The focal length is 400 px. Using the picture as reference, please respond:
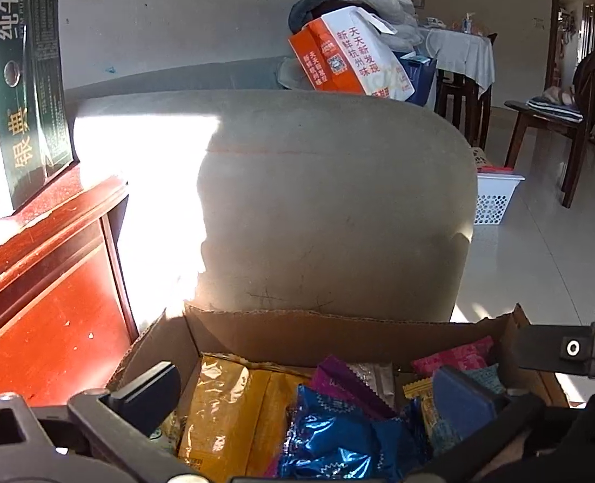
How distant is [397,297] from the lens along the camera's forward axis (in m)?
0.31

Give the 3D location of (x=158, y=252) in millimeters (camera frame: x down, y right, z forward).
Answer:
(9, -128, 355)

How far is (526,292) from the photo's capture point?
3.307ft

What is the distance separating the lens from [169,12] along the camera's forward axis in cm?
89.4

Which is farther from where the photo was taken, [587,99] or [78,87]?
[587,99]

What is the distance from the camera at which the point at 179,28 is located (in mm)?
951

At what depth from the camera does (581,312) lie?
917 mm

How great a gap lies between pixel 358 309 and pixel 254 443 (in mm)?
150

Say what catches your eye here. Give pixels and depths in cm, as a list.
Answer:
- grey sofa armrest [334, 202]: 29.1 cm
- red wooden cabinet [14, 299]: 23.0 cm
- open cardboard box [311, 332]: 32.5 cm

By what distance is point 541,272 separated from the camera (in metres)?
1.10

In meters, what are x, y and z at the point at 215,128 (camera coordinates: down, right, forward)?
(-0.086, -0.062, 0.293)

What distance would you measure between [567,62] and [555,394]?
503.2 centimetres

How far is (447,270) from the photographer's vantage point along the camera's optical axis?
0.30 metres

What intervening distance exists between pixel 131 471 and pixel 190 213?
282 mm

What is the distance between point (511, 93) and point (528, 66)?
1.281ft

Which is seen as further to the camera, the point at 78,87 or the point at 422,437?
the point at 78,87

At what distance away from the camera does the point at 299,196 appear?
0.971 ft

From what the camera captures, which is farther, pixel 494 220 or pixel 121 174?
pixel 494 220
